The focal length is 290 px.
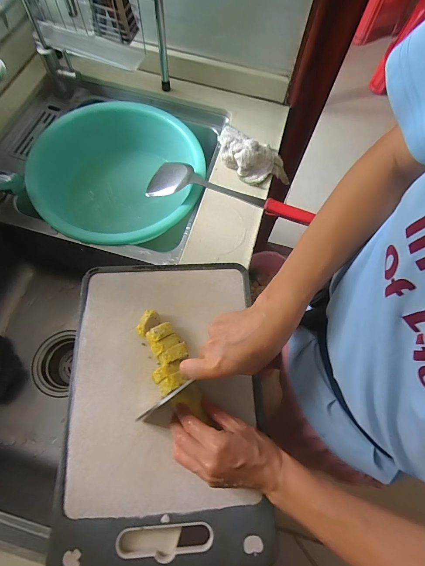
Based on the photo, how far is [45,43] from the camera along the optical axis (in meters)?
0.56

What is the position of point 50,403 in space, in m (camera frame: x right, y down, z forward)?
(-0.338, 0.251, 0.605)

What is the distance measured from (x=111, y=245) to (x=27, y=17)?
45.1 cm

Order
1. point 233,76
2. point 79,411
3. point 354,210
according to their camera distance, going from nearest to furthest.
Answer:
point 354,210, point 79,411, point 233,76

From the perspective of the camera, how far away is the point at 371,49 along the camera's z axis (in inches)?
82.10

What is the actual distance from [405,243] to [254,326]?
0.544ft

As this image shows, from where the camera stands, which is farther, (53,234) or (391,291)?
(53,234)

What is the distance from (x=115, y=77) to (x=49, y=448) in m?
0.78

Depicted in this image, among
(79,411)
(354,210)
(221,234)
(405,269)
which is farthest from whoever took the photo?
(221,234)

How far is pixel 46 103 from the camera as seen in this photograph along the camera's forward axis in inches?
24.81

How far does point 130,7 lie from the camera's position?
500 millimetres

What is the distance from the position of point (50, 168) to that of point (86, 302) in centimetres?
32.3

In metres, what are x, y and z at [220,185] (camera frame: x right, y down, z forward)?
(0.015, -0.183, 0.543)

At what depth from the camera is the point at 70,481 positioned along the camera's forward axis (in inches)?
14.07

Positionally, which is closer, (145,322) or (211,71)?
(145,322)

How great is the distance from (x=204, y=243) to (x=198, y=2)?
447 millimetres

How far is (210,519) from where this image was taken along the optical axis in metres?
0.35

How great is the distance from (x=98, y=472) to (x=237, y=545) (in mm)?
188

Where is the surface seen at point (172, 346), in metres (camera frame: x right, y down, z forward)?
(-0.056, 0.087, 0.399)

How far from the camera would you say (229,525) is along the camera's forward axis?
0.35 metres

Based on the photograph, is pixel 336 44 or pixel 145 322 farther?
pixel 336 44

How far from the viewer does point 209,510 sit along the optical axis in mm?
354

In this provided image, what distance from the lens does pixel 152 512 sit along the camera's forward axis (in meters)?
0.35
